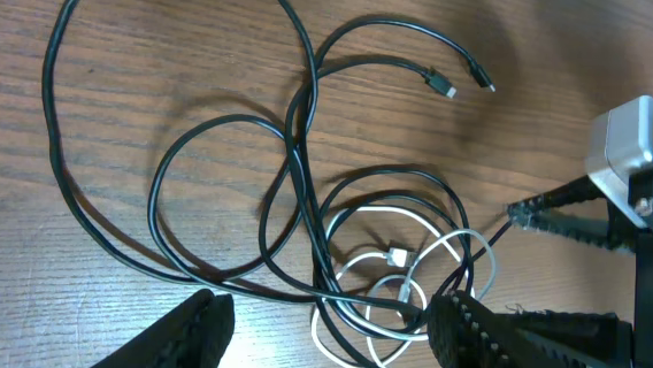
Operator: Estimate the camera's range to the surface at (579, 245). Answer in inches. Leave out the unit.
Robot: 15.3
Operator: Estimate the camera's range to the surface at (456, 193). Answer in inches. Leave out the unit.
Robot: 12.6
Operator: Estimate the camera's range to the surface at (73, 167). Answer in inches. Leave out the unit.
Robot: 8.5
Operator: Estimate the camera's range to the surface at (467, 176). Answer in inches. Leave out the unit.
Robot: 12.6
